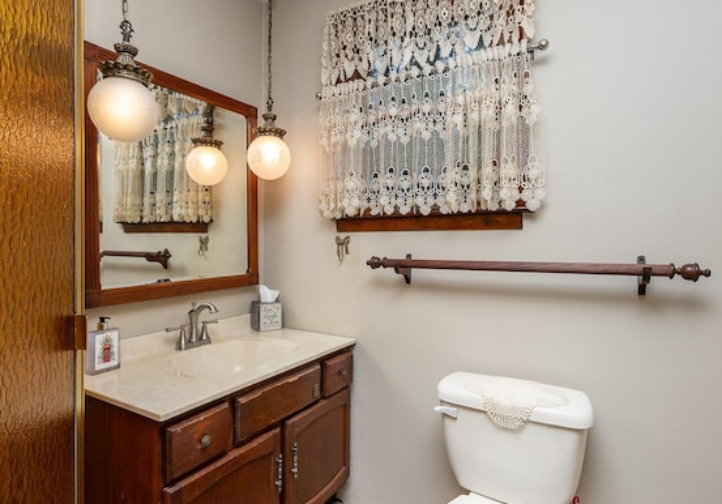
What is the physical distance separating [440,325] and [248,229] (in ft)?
3.49

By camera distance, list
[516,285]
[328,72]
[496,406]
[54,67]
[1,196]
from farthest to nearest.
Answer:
[328,72], [516,285], [496,406], [54,67], [1,196]

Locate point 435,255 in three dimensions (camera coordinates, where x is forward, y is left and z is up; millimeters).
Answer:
(1705, -311, -14)

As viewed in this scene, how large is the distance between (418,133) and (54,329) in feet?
4.54

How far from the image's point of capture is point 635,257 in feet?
4.54

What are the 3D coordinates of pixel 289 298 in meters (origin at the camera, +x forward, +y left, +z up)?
(2.06, 0.38, -0.24)

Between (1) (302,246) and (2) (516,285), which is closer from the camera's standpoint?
(2) (516,285)

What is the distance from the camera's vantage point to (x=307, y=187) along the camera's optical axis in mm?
1988

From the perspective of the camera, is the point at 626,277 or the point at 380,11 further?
the point at 380,11

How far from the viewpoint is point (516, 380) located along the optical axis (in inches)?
58.4

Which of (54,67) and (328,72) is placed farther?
(328,72)

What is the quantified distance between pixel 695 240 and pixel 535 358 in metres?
0.63

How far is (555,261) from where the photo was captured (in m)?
1.50

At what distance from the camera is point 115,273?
4.81 feet

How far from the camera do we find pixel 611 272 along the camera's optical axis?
1.33 meters

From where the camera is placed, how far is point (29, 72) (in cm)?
62

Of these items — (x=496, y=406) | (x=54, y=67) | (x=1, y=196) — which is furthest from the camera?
(x=496, y=406)

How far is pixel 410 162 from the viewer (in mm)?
1681

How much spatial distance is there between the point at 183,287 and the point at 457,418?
1225 mm

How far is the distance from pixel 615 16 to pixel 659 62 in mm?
218

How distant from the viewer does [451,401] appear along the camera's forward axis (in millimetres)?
1399

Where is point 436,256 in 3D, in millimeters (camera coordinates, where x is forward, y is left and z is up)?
(1703, -316, -19)

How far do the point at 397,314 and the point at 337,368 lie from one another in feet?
1.17
